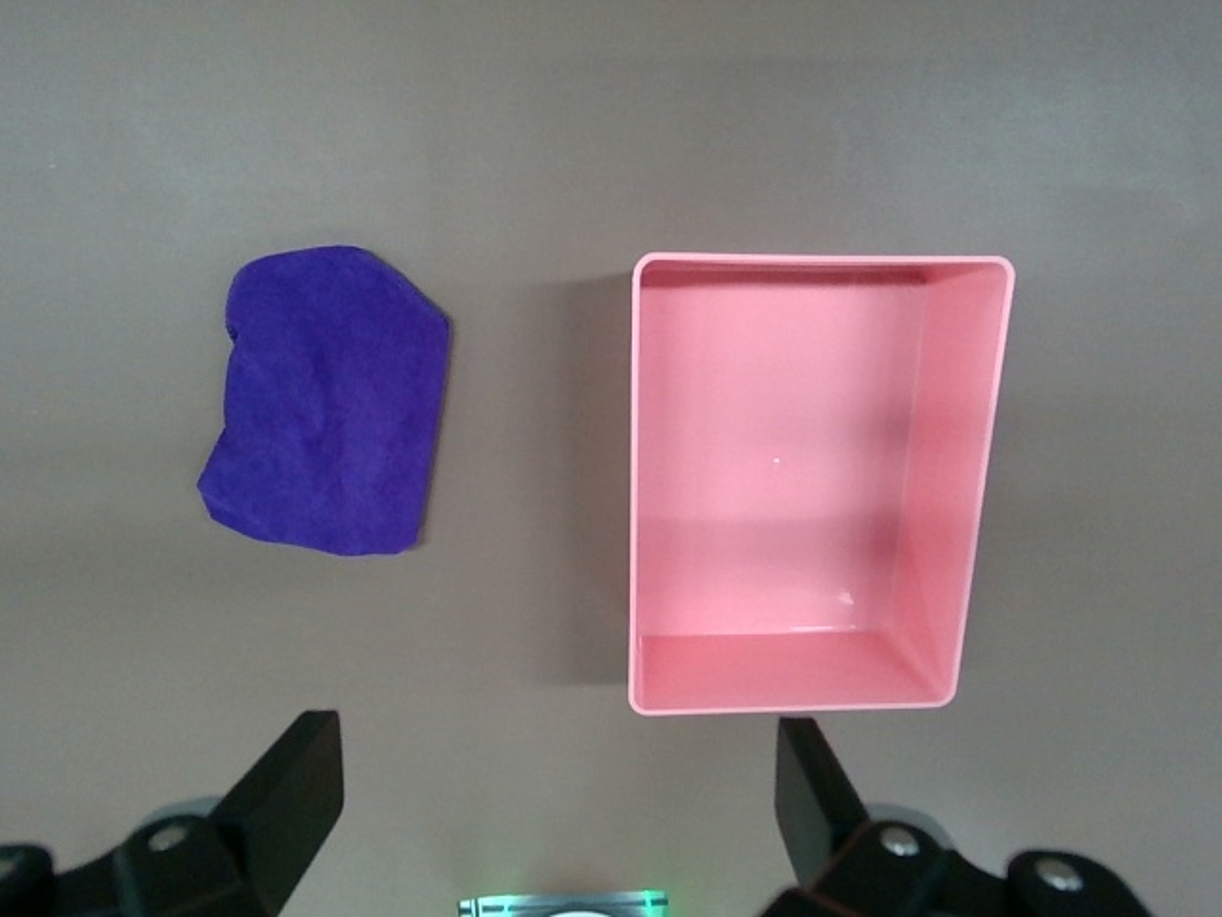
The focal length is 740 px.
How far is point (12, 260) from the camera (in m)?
0.53
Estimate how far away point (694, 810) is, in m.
0.68
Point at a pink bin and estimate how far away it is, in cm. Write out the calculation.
Position in the image: (816, 392)
Edge pixels: (633, 483), (982, 487)
Apparent size = √((982 - 633)² + (487 - 483)²) = 349 px
Physical size ≈ 25.3 cm
Depth = focal length · physical size / apparent size = 740 · 25.3 / 349 = 53.6 cm
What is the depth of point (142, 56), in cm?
49.8
